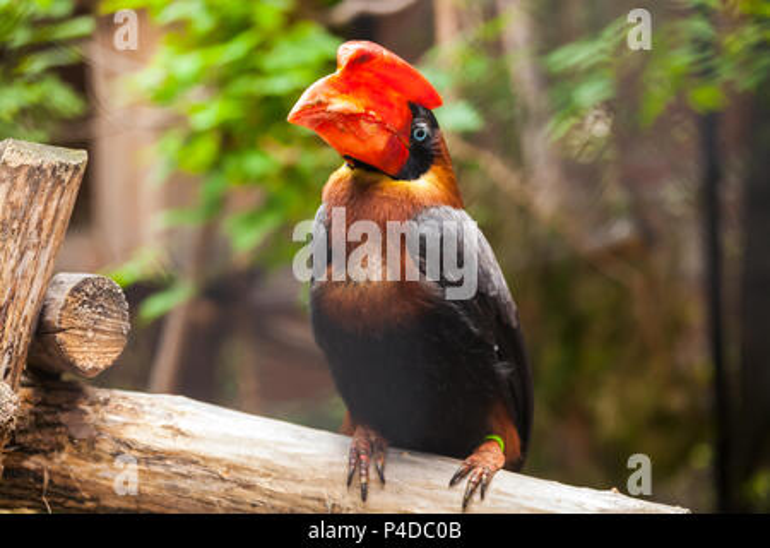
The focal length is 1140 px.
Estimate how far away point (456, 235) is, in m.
1.05
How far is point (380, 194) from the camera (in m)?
1.04
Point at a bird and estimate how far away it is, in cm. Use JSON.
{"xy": [394, 312], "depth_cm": 103.5}
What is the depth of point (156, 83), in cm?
142.8
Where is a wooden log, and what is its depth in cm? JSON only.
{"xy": [81, 326], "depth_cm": 108.9}
